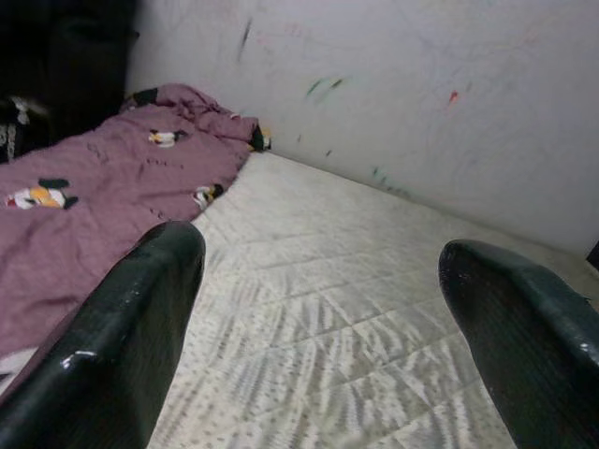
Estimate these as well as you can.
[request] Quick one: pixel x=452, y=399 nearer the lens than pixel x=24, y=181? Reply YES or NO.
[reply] YES.
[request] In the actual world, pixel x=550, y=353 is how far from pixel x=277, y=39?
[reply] 135.0 cm.
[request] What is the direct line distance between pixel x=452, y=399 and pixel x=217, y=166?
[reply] 79.1 cm.
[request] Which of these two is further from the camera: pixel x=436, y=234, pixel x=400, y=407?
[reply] Pixel x=436, y=234.
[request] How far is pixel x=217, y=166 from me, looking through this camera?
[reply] 105.9 cm.
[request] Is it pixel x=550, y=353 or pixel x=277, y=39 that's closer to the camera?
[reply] Pixel x=550, y=353.
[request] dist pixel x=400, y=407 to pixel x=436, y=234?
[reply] 72.1 cm.
